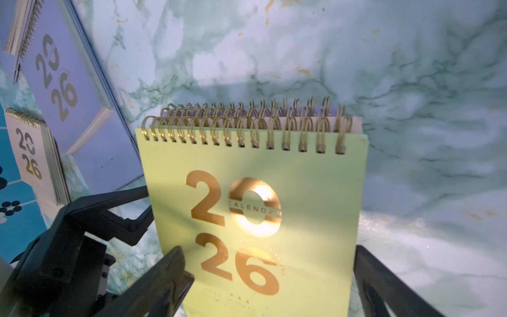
Looking down the gripper's axis, the fingertips are behind the yellow-green calendar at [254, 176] by 2 centimeters.
Lining the jaws up with the yellow-green calendar requires a translation of 1 centimeter left and 3 centimeters up.
